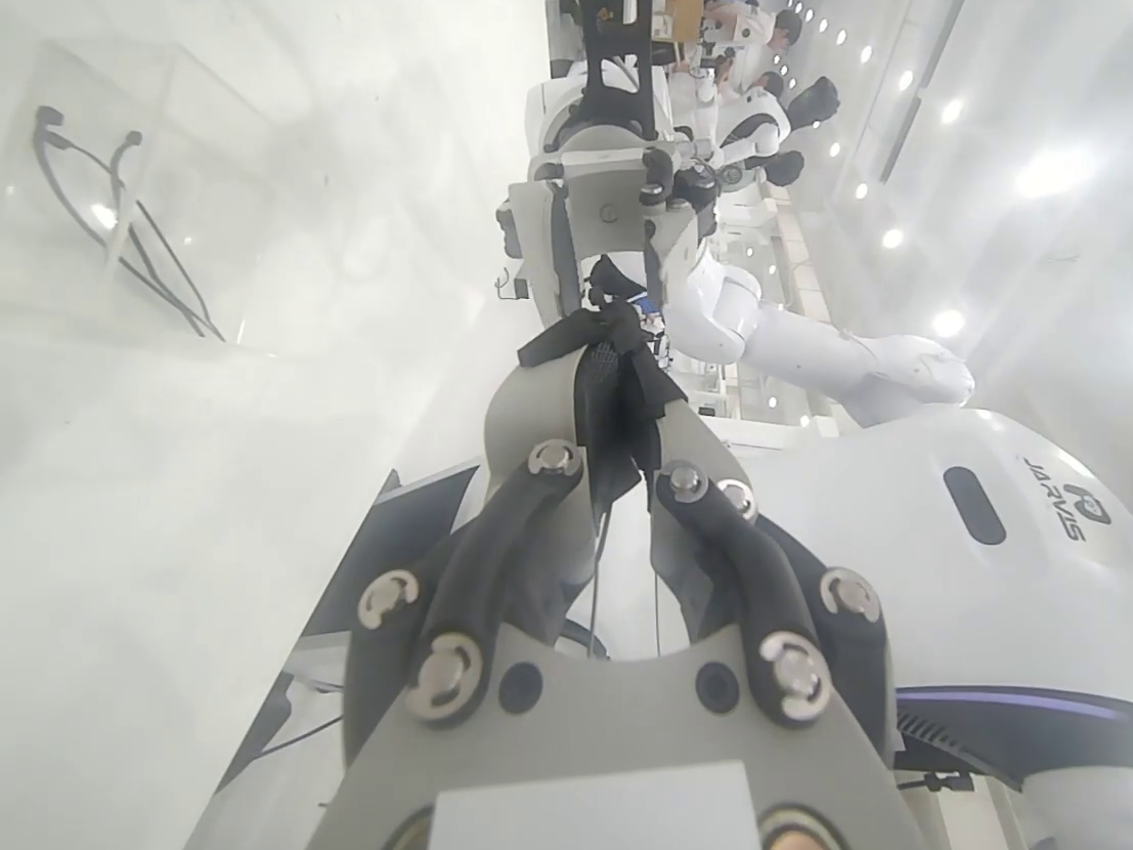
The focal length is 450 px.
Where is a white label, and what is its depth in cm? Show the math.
Position in the image: (670, 837)
Endpoints: (431, 834), (757, 834)
Apparent span = 757 - 431 = 326 px
Actual span ≈ 3.2 cm
Distance = focal length * actual span / apparent span = 450 * 3.2 / 326 = 4.4 cm
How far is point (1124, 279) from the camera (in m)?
3.248
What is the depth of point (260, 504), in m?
0.247
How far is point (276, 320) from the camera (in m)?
0.246
